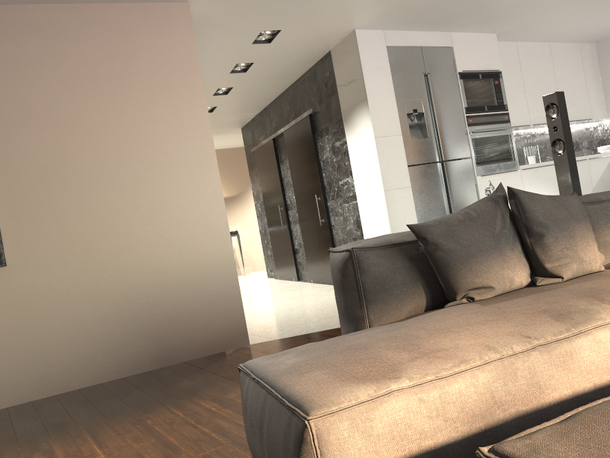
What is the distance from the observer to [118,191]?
4183mm

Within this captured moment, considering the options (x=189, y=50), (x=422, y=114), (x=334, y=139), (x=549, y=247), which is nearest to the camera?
(x=549, y=247)

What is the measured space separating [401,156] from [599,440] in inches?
196

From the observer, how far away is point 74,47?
13.6 ft

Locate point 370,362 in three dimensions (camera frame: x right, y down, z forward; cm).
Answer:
(17, 35, 157)

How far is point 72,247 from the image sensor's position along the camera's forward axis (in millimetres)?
4084

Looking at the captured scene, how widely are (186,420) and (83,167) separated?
2017 millimetres

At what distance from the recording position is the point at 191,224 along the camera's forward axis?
170 inches

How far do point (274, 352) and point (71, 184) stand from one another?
1.72 meters

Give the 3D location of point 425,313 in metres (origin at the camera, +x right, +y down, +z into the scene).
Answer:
(0.43, 0.30, 2.11)

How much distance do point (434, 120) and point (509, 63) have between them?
5.45 feet

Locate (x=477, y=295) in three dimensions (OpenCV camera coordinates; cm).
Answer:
(60, 23, 205)

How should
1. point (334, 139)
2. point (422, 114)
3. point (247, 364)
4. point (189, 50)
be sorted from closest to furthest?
point (247, 364) < point (189, 50) < point (422, 114) < point (334, 139)

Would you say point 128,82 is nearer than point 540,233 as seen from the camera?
No

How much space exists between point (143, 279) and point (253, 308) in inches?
91.7

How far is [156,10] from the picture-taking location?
4314 millimetres

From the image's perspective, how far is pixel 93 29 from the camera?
4180 mm

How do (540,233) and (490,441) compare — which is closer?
(490,441)

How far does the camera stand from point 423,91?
19.4 feet

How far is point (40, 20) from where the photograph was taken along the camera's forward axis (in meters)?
4.08

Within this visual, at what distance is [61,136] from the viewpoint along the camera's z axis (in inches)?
161

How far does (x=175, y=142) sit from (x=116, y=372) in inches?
62.6

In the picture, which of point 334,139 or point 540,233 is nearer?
point 540,233
